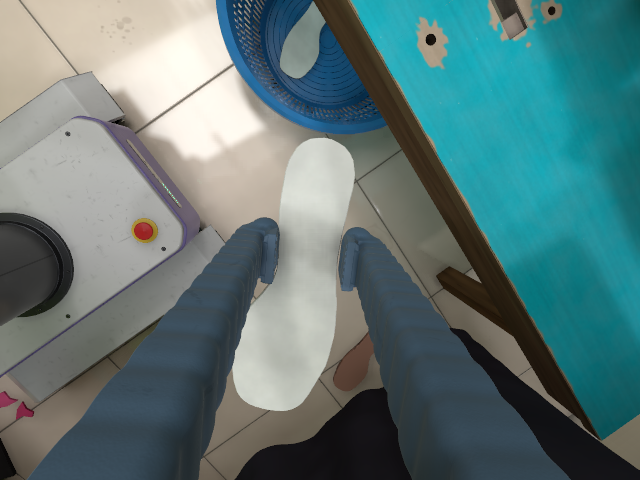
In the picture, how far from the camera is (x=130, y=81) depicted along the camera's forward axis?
2.828 ft

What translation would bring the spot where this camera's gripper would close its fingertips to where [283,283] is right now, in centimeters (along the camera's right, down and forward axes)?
(-2.2, 2.6, 0.9)

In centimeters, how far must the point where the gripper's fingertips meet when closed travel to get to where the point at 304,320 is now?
6.2

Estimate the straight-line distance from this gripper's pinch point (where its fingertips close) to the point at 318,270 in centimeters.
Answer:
1.9

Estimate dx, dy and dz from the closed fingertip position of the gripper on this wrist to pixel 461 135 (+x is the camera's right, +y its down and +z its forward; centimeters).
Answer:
(18.0, -13.7, 14.6)

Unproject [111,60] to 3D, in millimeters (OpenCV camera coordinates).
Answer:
(-479, -412, 849)

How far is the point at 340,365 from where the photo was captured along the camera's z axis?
3.479 feet

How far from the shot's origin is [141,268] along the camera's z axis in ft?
2.338

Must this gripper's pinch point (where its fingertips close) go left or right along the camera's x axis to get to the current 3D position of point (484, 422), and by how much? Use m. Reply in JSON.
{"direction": "right", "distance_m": 0.047}

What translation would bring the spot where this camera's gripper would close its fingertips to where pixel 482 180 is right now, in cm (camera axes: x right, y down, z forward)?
(21.2, -8.5, 16.0)

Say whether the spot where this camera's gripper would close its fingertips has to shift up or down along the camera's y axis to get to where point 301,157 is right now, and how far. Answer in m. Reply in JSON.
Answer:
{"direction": "up", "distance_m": 0.075}

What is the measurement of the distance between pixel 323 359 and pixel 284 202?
0.470 feet

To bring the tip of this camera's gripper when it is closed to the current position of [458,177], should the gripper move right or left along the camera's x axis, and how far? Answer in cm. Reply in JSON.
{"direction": "right", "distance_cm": 18.0}

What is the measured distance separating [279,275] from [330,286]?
0.145ft

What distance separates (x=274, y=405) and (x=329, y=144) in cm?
23.6

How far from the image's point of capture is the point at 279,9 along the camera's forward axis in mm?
871

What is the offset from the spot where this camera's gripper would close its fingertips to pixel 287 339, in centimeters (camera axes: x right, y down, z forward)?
(-2.0, 7.6, 2.0)

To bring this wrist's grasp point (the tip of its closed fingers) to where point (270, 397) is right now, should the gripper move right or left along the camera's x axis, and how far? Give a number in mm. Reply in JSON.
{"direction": "left", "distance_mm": 36}

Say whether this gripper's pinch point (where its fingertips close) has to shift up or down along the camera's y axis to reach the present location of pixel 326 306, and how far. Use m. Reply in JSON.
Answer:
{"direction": "down", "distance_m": 0.047}

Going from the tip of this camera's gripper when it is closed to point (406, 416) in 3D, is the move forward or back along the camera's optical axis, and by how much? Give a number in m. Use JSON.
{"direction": "back", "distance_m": 0.192}
